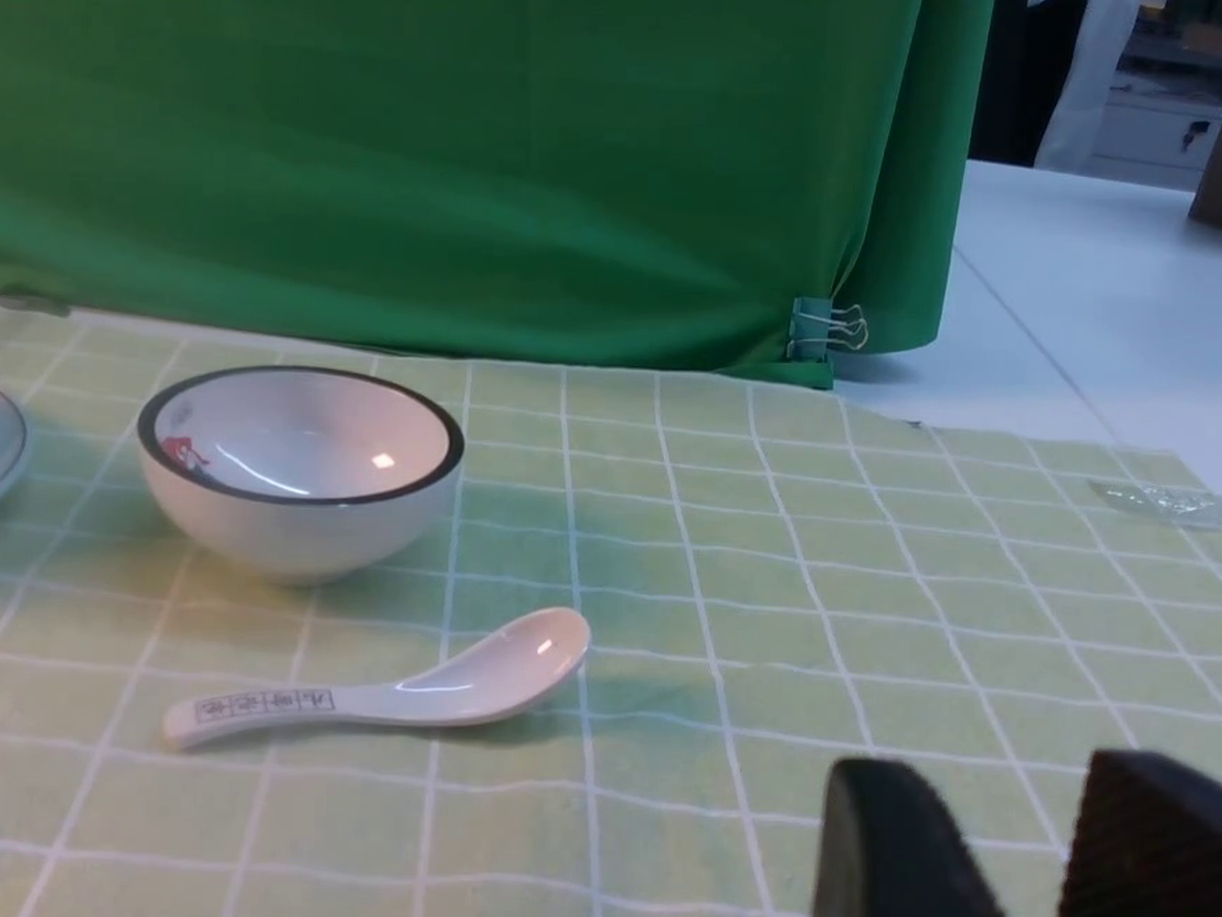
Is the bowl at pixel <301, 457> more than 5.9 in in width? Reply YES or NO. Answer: NO
